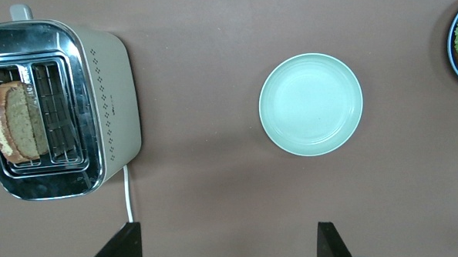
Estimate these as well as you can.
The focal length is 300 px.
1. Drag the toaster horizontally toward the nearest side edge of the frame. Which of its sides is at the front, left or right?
left
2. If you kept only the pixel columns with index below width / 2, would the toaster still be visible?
yes
